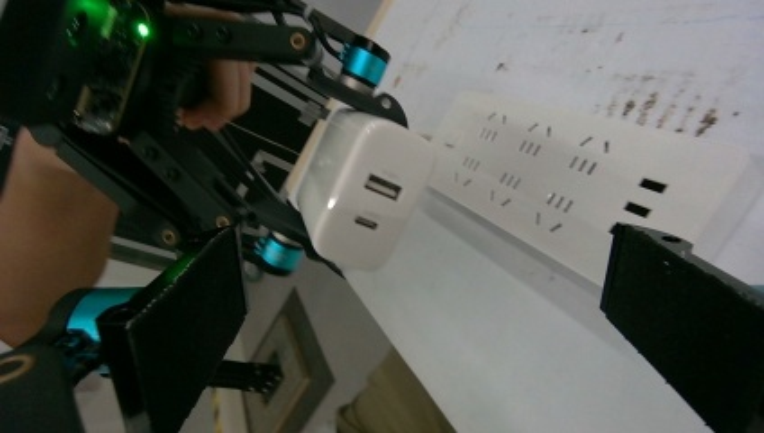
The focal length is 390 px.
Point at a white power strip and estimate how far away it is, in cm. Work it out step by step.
Location: (561, 174)
Edge pixels: (573, 269), (606, 119)
Apparent span = sqrt((606 - 573)^2 + (269 - 119)^2) = 154 px
Actual span ≈ 9.0 cm
Depth = focal length * actual span / apparent span = 390 * 9.0 / 154 = 22.8 cm
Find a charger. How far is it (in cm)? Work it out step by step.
Location: (359, 177)
Edge pixels: (321, 253), (388, 121)
Apparent span = sqrt((388 - 321)^2 + (253 - 121)^2) = 148 px
Actual span ≈ 4.5 cm
Depth = focal length * actual span / apparent span = 390 * 4.5 / 148 = 11.9 cm
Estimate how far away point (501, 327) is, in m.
0.263
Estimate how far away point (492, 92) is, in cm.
35.0
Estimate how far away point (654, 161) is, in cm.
19.8
